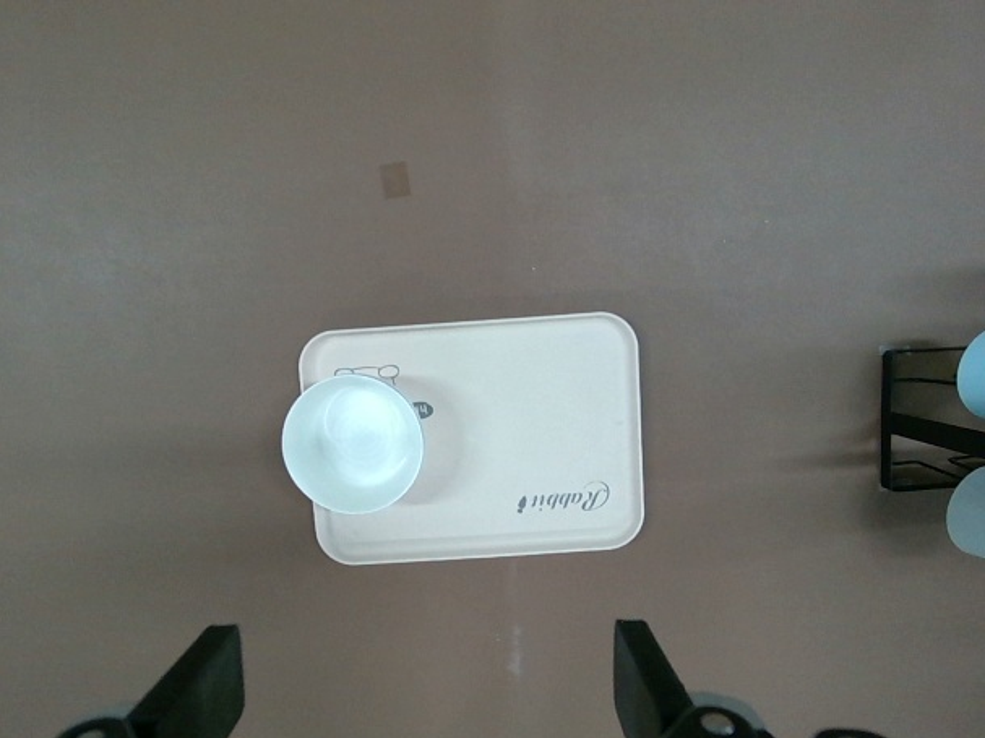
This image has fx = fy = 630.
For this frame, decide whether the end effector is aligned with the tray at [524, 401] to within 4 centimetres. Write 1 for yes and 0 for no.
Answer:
0
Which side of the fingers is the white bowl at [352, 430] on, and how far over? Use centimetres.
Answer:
9.7 centimetres to the left.
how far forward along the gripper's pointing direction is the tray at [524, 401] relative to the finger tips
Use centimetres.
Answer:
41.7 centimetres.
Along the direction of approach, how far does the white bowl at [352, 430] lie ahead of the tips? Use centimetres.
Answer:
40.5 centimetres.
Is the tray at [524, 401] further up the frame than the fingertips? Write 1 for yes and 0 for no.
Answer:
1.
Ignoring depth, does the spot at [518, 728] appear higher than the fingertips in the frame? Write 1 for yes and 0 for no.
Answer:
0.
